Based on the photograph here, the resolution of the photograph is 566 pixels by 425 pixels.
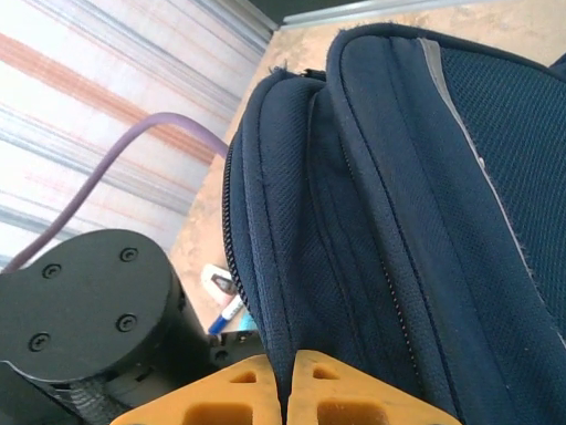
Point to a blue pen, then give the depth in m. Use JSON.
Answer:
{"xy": [224, 311], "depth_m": 0.551}

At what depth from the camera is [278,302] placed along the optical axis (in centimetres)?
8.9

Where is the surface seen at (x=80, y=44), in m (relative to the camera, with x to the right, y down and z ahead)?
(-0.301, -0.248, 0.645)

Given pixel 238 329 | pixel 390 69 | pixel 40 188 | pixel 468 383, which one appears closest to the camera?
pixel 468 383

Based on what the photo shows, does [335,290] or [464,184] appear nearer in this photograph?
[335,290]

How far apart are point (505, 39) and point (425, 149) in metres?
0.33

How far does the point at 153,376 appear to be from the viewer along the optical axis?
131 mm

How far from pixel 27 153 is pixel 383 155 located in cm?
66.4

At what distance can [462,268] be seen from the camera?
5.42 inches

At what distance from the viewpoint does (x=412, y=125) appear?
0.15m

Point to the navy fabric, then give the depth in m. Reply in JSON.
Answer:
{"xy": [431, 176], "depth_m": 0.144}

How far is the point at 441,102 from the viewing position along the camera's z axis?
0.522ft

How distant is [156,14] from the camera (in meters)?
0.69

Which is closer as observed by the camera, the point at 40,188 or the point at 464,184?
the point at 464,184

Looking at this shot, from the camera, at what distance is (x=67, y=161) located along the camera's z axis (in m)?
0.68

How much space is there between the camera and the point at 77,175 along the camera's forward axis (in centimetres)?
69.2

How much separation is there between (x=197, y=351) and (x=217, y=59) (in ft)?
2.27

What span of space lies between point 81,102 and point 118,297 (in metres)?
0.62

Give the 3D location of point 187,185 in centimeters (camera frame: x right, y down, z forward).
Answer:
(-17.4, -4.9, 79.7)
